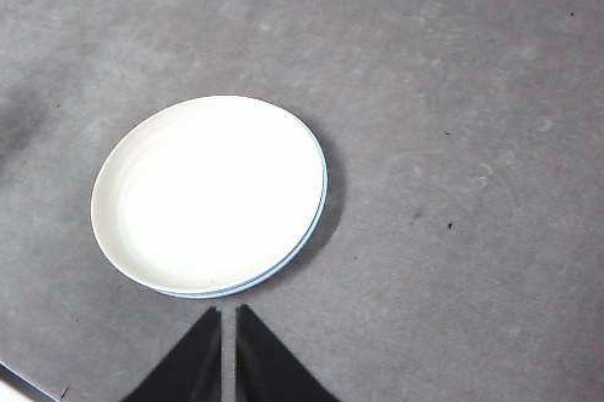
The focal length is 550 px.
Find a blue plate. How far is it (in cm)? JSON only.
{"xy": [309, 233], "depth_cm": 43.5}
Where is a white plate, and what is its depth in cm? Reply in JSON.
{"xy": [210, 193], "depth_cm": 49.0}
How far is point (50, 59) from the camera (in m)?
0.663
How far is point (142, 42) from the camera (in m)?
0.633
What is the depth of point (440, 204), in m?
0.428
